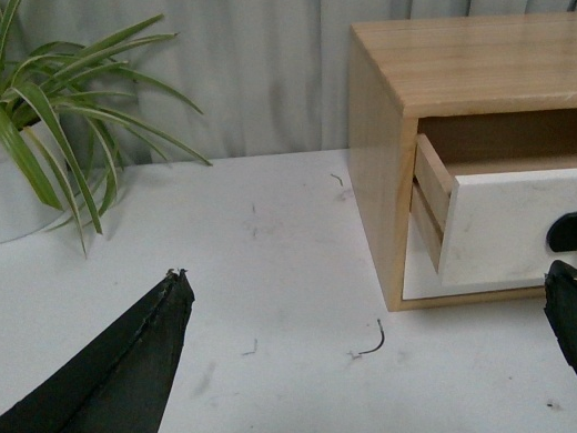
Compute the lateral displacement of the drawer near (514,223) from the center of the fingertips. The left-right offset of the drawer near (514,223) with respect to the end effector is 4.3 inches right.
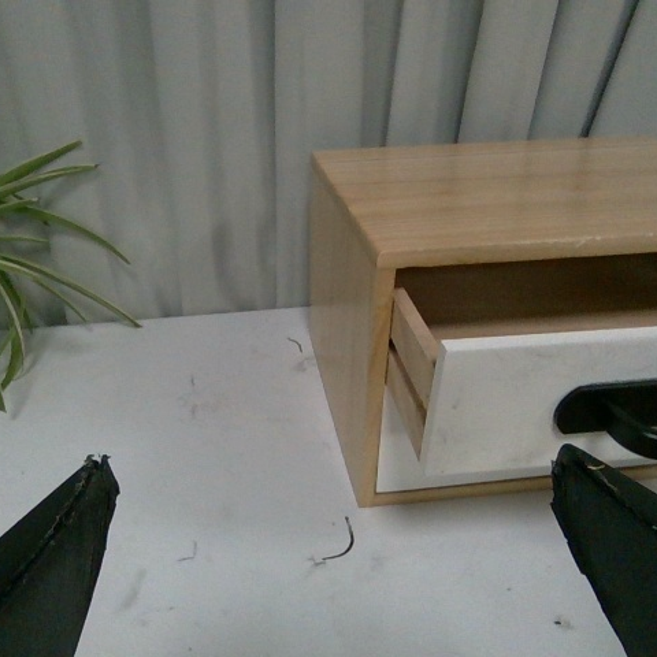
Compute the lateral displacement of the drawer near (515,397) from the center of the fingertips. The left-right offset of the drawer near (515,397) with respect to the end effector is 4.3 inches right.
